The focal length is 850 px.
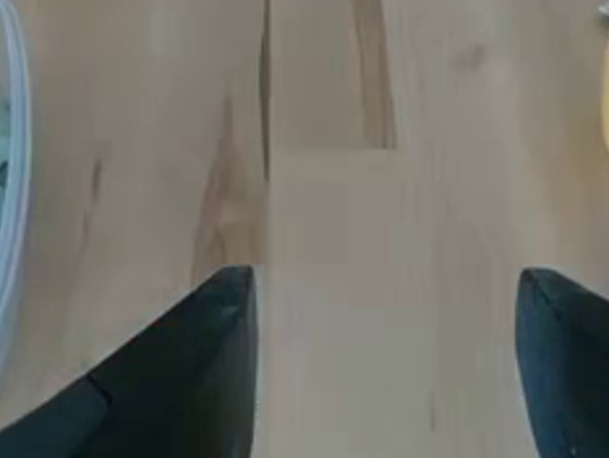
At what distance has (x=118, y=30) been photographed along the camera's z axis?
307 mm

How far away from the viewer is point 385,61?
0.308 meters

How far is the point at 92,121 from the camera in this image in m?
0.286

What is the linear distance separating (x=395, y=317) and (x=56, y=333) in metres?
0.099

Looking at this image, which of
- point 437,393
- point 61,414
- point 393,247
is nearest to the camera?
point 61,414

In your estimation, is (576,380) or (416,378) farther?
(416,378)

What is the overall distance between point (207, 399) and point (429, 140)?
0.225 m

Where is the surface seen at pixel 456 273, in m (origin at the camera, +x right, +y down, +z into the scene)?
(0.047, 0.013, 0.266)

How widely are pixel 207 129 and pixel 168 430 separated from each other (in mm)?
227

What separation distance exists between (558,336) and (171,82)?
0.227 meters

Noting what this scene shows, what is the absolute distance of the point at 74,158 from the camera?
0.278 m

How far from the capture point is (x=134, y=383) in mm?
75

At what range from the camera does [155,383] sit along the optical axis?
75mm

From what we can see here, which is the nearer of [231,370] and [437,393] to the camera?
[231,370]

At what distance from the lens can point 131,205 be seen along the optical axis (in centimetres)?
27.1

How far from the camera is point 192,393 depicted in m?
0.073

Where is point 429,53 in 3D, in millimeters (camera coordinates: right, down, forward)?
(47, -66, 312)

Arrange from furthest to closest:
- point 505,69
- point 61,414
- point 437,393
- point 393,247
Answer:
point 505,69, point 393,247, point 437,393, point 61,414

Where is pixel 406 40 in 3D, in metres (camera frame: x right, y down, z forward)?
(0.038, -0.071, 0.314)

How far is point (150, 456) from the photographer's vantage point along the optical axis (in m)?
0.063

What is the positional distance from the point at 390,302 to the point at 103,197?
9.7cm
